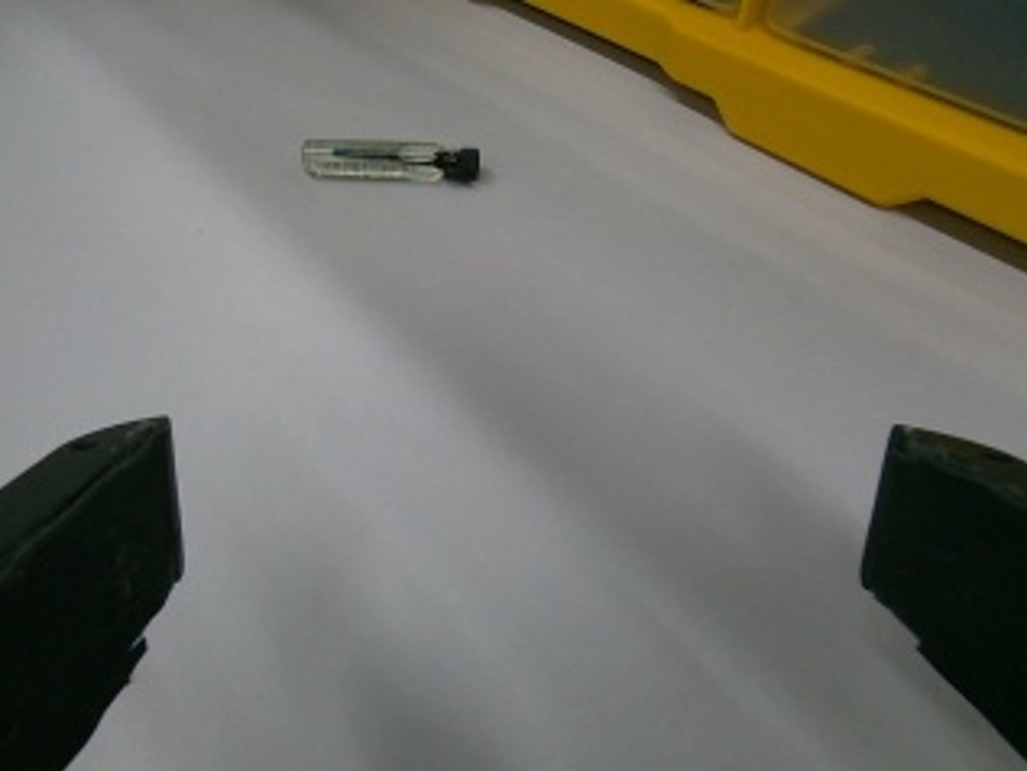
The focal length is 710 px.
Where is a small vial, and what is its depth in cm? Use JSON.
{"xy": [370, 160], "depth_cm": 20.5}
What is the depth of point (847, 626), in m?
0.123
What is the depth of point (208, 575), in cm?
13.8
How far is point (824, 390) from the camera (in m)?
0.153
